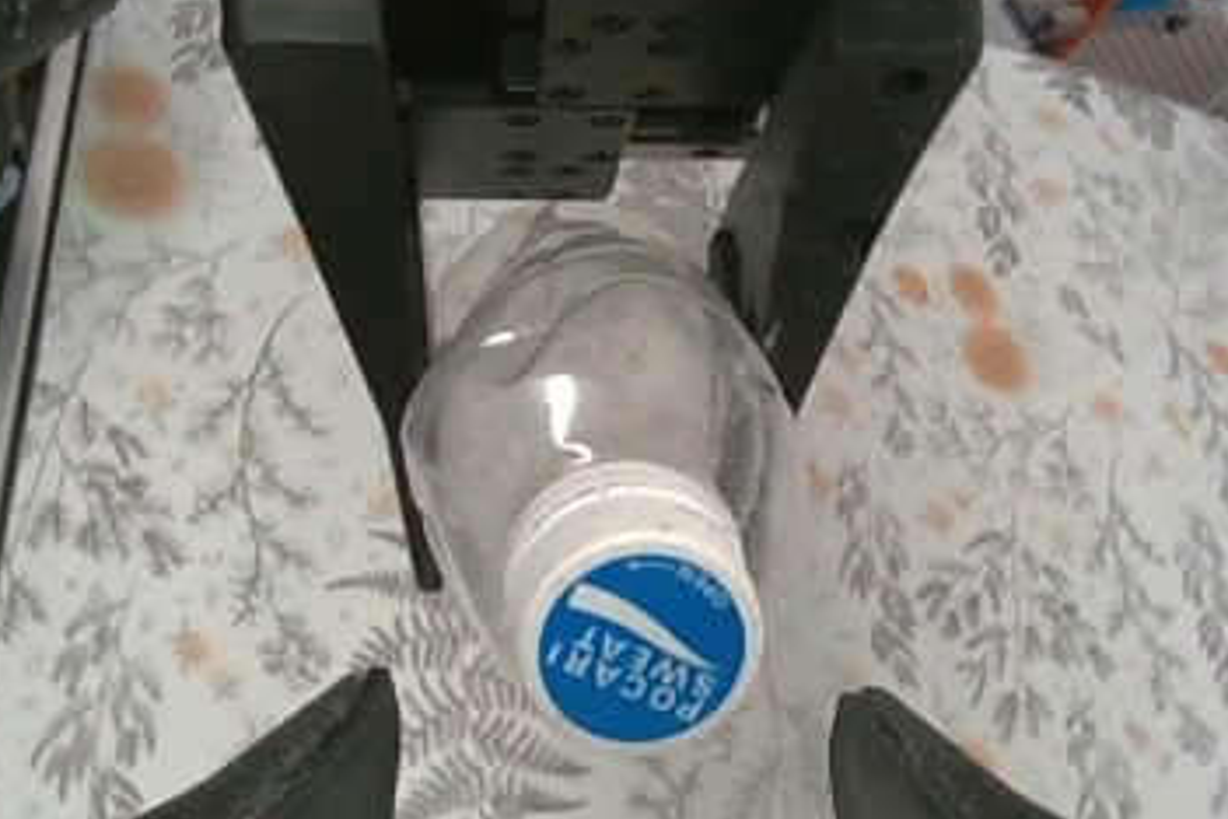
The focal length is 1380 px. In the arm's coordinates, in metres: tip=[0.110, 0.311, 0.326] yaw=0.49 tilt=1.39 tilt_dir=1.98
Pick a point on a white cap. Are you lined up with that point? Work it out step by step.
White cap: pixel (631, 593)
Where the gripper would land if it went straight down: (571, 747)
Error right in the image ≈ 0.002 m
Error up in the image ≈ 0.015 m
Image right, in the arm's axes = (cos(yaw), sin(yaw)) = (cos(0.49), sin(0.49)) = (0.882, 0.471)
Image up, in the arm's axes = (-sin(yaw), cos(yaw)) = (-0.471, 0.882)
Move = error right × image right + error up × image up = 0.002 × (0.882, 0.471) + 0.015 × (-0.471, 0.882) = (-0.005, 0.014) m
Target = tip + move = (0.110, 0.311) + (-0.005, 0.014) = (0.105, 0.325) m
Length of the move = √((-0.005)² + 0.014²) = 0.015 m
Lined up (within 0.02 m)? 0.015 < 0.02, so yes
